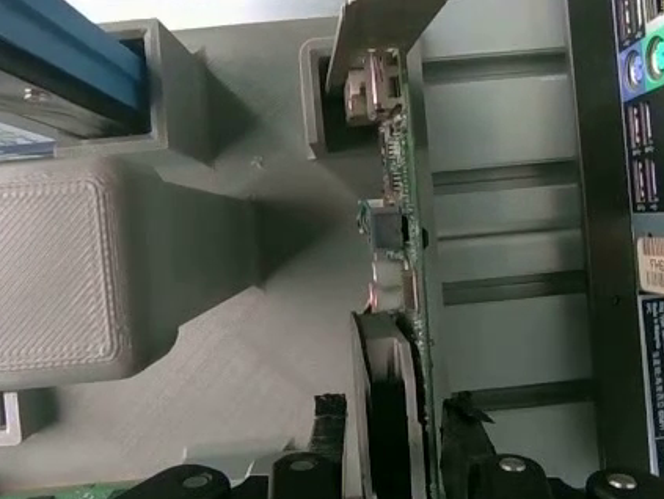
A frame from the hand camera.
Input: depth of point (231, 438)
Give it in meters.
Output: 0.222 meters
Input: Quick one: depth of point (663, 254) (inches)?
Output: 7.1 inches
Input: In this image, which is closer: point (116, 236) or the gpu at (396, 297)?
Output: Point (116, 236)
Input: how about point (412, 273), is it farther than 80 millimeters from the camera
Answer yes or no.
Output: Yes
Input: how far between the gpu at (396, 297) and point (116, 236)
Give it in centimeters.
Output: 8.2 centimeters
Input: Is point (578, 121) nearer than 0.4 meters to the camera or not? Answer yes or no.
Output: Yes
